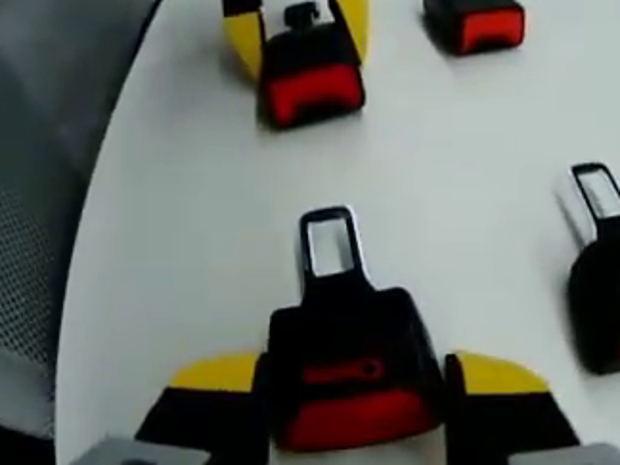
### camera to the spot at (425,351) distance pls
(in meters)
It's about 0.116 m away.

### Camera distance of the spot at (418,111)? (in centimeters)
19.8 cm, roughly.

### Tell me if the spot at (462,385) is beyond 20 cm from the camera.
no

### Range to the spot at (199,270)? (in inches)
6.7 in from the camera.

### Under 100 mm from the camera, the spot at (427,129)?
no

